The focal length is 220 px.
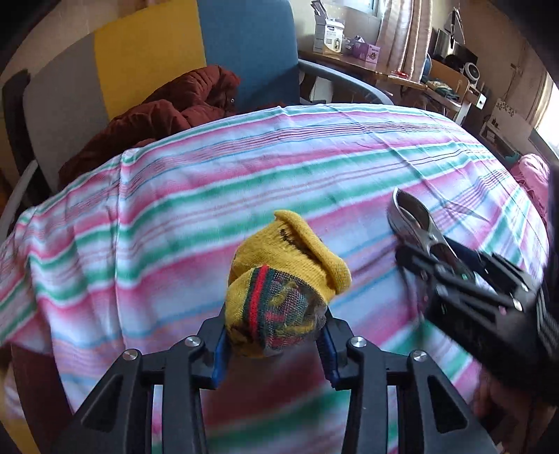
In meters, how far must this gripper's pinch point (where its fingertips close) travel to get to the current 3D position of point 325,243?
0.059

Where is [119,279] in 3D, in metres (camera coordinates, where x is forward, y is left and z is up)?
(0.132, 0.119, -0.027)

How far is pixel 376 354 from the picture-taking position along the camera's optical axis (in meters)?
0.064

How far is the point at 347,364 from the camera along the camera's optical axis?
0.066 meters

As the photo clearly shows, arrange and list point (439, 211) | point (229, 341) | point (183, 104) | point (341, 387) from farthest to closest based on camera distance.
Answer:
point (183, 104) > point (439, 211) > point (229, 341) > point (341, 387)

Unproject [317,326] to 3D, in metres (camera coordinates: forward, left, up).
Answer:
(0.083, -0.017, -0.034)

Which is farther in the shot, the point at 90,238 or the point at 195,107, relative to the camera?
the point at 195,107

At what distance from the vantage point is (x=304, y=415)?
9.2cm

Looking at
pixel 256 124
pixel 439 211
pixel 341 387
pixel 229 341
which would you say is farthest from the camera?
pixel 256 124

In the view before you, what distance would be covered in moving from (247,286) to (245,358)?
5.7cm

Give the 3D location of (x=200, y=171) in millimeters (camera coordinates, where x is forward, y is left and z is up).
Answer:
(196, 74, 71)

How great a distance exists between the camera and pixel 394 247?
160 millimetres

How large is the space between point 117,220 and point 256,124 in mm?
209

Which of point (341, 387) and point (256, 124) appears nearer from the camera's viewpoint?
point (341, 387)

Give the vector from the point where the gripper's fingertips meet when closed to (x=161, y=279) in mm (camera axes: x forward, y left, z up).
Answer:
(5, 80, 10)

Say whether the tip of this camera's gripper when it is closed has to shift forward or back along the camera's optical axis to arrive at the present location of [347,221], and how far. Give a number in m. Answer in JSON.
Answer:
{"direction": "forward", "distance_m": 0.041}

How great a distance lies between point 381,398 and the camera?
0.145ft

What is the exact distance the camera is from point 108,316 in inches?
4.48

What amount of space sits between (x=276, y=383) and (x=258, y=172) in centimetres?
17.8

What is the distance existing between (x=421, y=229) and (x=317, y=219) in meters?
0.091

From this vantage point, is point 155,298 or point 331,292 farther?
point 155,298

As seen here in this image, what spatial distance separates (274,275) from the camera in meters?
0.083

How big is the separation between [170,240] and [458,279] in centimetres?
20.0

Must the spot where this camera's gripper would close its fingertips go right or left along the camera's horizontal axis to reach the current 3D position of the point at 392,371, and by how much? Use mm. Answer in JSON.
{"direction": "right", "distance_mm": 43}

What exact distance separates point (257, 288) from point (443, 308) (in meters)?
0.093

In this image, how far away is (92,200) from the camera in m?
0.178

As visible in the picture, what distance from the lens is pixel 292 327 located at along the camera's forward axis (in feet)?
0.252
